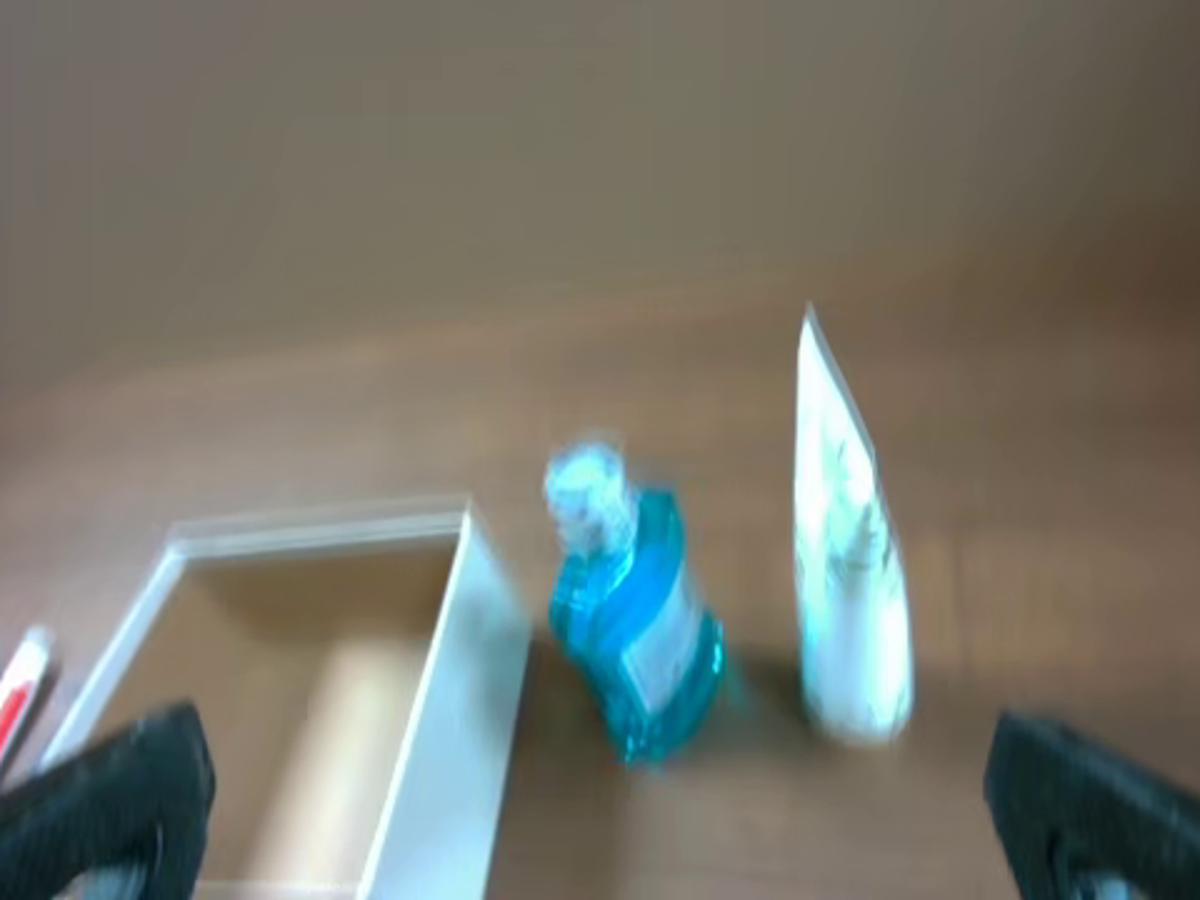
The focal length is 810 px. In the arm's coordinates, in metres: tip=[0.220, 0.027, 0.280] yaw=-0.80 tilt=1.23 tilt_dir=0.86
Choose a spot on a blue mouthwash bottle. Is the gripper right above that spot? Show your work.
Blue mouthwash bottle: pixel (636, 626)
Where the gripper would land: below the picture
Error right in the picture ≈ -0.040 m
Error up in the picture ≈ 0.143 m
Picture right, in the arm's axes = (cos(yaw), sin(yaw)) = (cos(-0.80), sin(-0.80)) = (0.697, -0.717)
Picture up, in the arm's axes = (-sin(yaw), cos(yaw)) = (0.717, 0.697)
Move = error right · picture right + error up · picture up = -0.040 · (0.697, -0.717) + 0.143 · (0.717, 0.697) = (0.075, 0.128) m
Goal = tip + move = (0.220, 0.027) + (0.075, 0.128) = (0.295, 0.155) m
Distance to move = √(0.075² + 0.128²) = 0.148 m
Lined up (within 0.02 m)? 0.148 ≥ 0.02, so no
